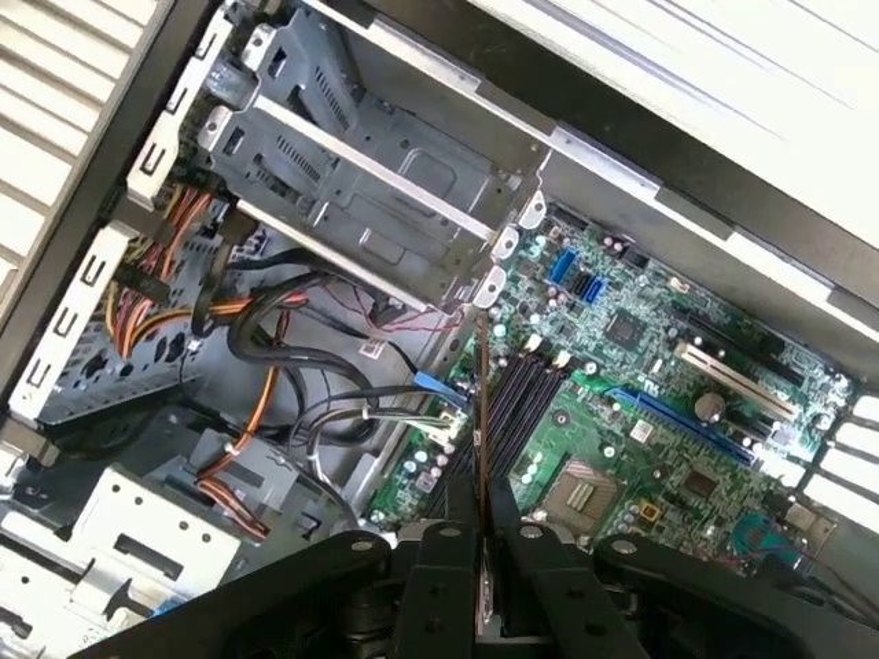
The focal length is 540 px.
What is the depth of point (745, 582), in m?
0.10
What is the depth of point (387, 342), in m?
0.36
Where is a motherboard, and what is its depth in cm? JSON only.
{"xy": [654, 412], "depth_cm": 35.1}
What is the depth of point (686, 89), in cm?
36.6
